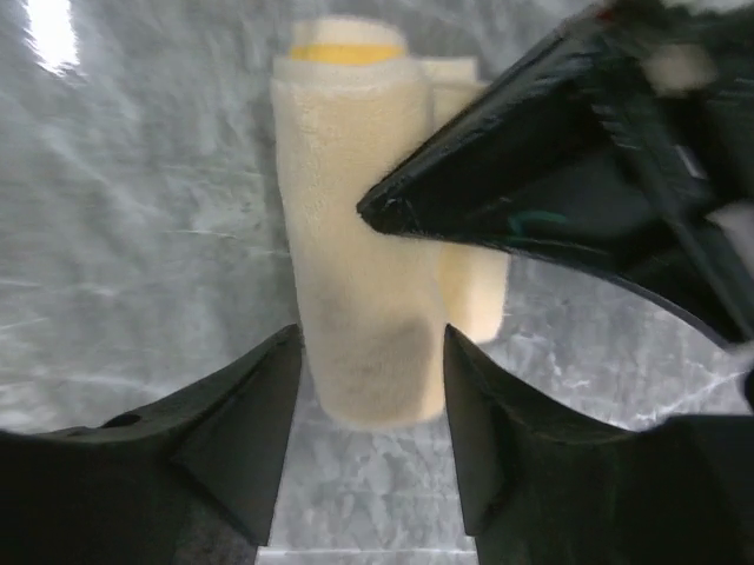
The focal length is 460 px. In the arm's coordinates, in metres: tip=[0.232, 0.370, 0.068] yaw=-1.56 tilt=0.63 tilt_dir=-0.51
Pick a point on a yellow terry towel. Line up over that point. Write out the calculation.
Yellow terry towel: pixel (351, 97)
Spot straight below the gripper: (358, 321)
Gap right in the picture ≈ 0.001 m
Gap up in the picture ≈ 0.073 m
Picture right, in the arm's axes = (cos(yaw), sin(yaw)) = (cos(-1.56), sin(-1.56)) = (0.011, -1.000)
Picture up, in the arm's axes = (-sin(yaw), cos(yaw)) = (1.000, 0.011)
Move = gap right × picture right + gap up × picture up = 0.001 × (0.011, -1.000) + 0.073 × (1.000, 0.011) = (0.073, 0.000) m
New position = tip + move = (0.232, 0.370) + (0.073, 0.000) = (0.305, 0.370) m
Length of the move = √(0.073² + 0.000²) = 0.073 m
Lined up before moving (within 0.02 m)? 0.073 ≥ 0.02, so no
